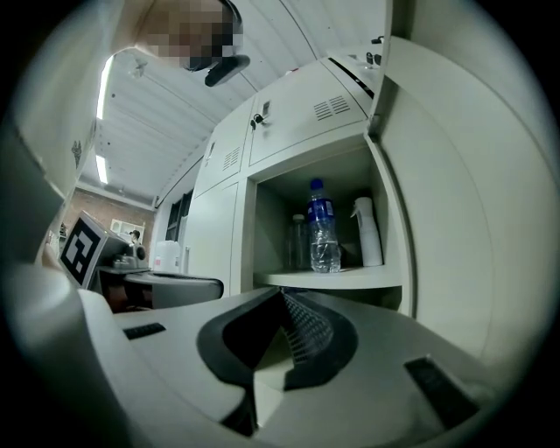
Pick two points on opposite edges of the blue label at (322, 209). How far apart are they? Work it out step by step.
Real size: about 5.6 cm
Edge pixels: (308, 211), (332, 208)
Size in pixels = sqrt((332 - 308)^2 + (211 - 208)^2) = 24 px
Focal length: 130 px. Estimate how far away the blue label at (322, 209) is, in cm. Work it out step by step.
Distance = focal length * real size / size in pixels = 130 * 5.6 / 24 = 30.3 cm
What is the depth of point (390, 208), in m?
0.194
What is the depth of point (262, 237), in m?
0.333
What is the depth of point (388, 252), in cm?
23.8
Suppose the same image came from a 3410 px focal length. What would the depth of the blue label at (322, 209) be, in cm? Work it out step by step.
Distance = focal length * real size / size in pixels = 3410 * 5.6 / 24 = 795.7 cm
